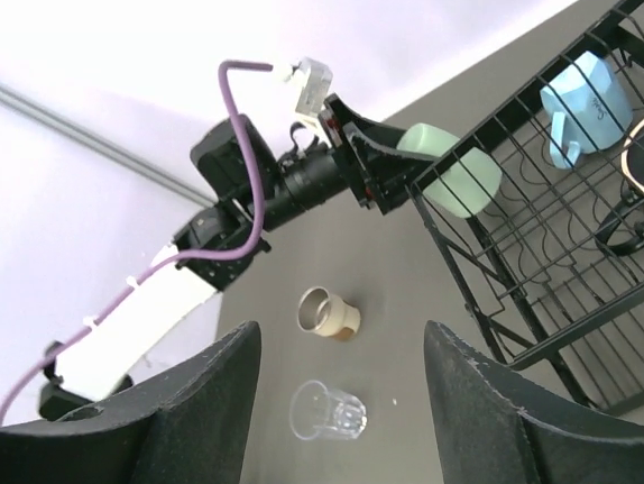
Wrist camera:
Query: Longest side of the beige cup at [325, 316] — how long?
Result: Estimated 11.0 centimeters.
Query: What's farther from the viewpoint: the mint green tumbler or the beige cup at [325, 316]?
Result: The beige cup lies farther out.
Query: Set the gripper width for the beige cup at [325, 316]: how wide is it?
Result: Around 7.2 centimeters across.
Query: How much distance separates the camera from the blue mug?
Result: It's about 49.3 centimeters away.
